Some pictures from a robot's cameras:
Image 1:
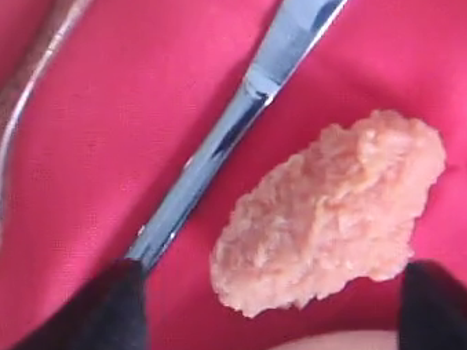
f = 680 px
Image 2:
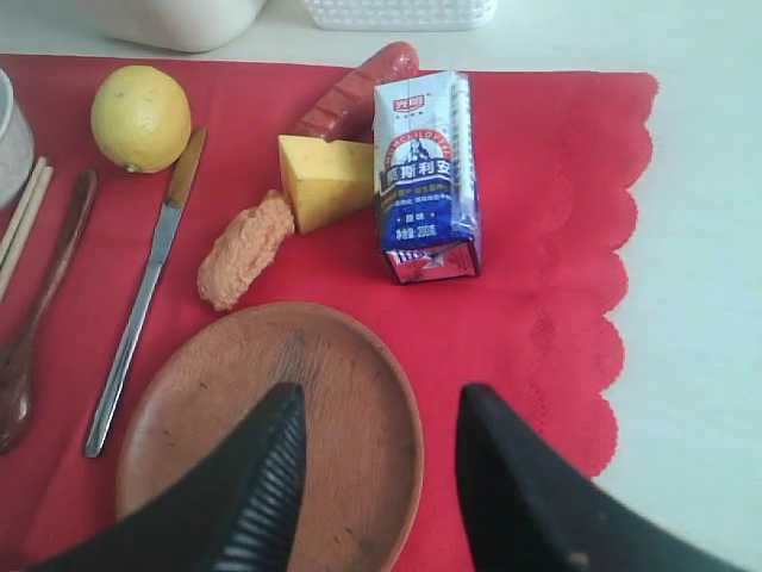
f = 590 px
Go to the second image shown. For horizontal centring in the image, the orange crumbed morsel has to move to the right.
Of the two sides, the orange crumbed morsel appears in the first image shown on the right.
